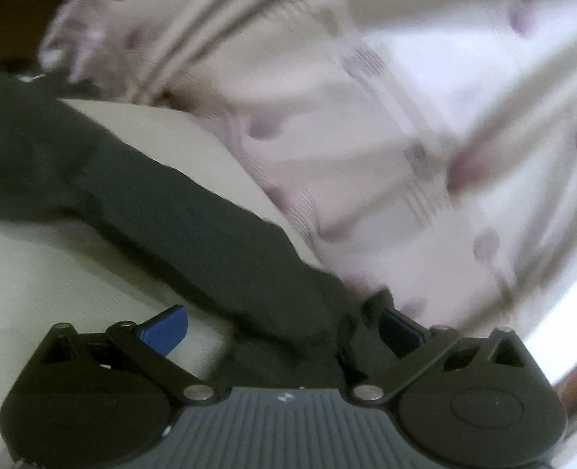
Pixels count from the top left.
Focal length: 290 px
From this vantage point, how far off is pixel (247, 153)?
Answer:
Roughly 0.550 meters.
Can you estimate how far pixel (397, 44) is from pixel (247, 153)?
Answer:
Roughly 0.372 meters.
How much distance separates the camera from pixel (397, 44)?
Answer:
Roughly 0.432 meters.
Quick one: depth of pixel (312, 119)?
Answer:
Roughly 0.522 meters.
